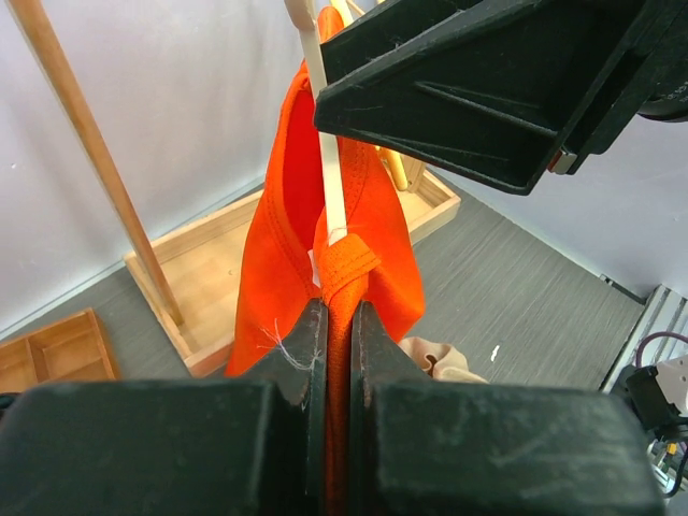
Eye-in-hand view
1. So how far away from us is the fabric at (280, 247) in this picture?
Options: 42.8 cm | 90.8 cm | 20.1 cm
20.1 cm
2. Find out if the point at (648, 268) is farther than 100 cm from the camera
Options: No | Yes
No
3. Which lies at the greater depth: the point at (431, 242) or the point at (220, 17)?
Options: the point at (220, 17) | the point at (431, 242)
the point at (431, 242)
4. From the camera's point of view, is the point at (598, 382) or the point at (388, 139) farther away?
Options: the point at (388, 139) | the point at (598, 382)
the point at (598, 382)
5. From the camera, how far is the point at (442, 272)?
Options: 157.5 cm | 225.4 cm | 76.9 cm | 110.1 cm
76.9 cm
